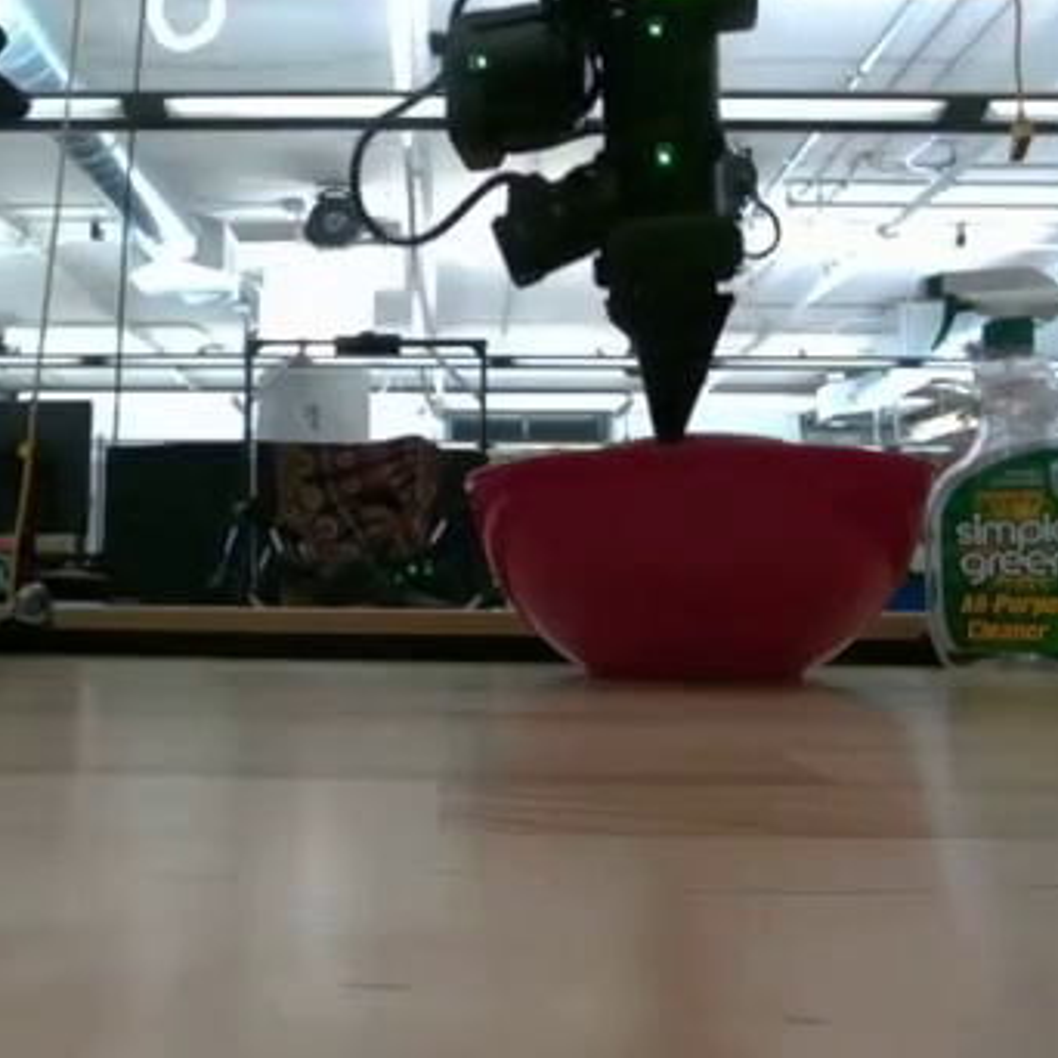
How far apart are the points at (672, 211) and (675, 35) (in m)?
0.11
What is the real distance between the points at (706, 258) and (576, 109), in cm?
13.9
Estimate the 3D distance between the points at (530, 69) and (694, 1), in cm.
8.0
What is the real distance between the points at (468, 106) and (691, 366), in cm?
17.0
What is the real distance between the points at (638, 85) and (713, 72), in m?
0.04
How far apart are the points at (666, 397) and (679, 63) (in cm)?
15.4
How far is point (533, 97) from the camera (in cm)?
49.0
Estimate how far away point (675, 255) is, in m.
0.41
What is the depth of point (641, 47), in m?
0.47
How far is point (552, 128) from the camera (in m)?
0.50
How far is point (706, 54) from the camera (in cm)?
47.3
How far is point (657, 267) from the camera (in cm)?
41.4
